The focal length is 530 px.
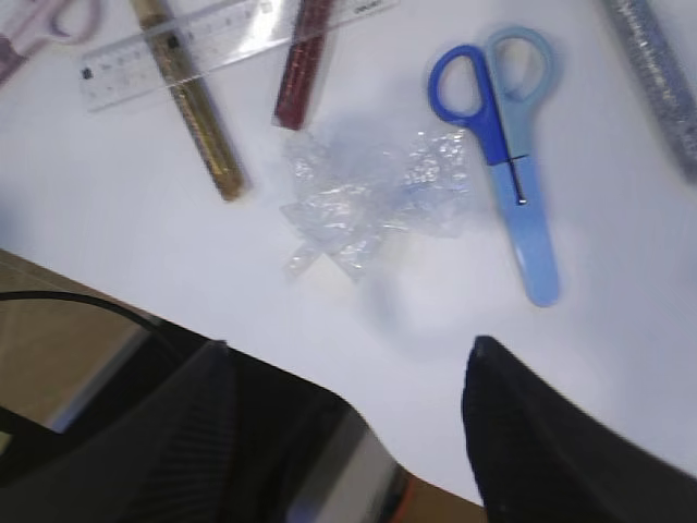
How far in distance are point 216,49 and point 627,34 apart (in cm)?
18.2

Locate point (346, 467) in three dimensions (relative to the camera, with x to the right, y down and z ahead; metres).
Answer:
(-0.005, 0.288, 0.681)

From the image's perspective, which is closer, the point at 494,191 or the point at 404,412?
the point at 494,191

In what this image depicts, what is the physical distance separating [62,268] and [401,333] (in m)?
0.197

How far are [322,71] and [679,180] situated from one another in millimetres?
165

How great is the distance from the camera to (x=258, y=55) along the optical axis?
264 millimetres

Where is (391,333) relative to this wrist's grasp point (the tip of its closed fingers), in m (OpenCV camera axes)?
(0.022, 0.021, 0.147)

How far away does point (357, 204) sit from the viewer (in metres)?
0.263

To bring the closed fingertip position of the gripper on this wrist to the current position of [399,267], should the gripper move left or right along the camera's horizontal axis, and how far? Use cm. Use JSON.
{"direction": "right", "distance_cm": 2.5}

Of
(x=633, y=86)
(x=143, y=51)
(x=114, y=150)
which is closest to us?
(x=633, y=86)

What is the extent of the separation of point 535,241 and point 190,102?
177mm

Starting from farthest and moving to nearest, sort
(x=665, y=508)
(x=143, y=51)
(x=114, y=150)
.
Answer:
(x=114, y=150)
(x=143, y=51)
(x=665, y=508)

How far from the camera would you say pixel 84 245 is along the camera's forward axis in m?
0.303

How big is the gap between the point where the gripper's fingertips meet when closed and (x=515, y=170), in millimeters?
148

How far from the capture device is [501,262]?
9.85 inches

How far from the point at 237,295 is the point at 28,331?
128.4 cm

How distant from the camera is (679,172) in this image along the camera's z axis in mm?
226

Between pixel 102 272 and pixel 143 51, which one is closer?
pixel 143 51

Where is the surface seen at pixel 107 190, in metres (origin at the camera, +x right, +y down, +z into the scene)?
(-0.133, -0.028, 0.295)

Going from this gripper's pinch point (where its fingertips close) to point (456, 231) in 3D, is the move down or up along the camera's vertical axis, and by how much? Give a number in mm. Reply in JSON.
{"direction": "up", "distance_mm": 30}

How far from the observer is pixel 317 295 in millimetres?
274

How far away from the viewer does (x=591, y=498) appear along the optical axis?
0.063m

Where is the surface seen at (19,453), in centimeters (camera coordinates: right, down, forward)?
(-30.7, 19.7, 49.8)

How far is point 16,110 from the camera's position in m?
0.304

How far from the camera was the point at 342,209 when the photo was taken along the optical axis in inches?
10.43

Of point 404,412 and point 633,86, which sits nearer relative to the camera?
point 633,86

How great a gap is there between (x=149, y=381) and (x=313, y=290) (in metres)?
0.401
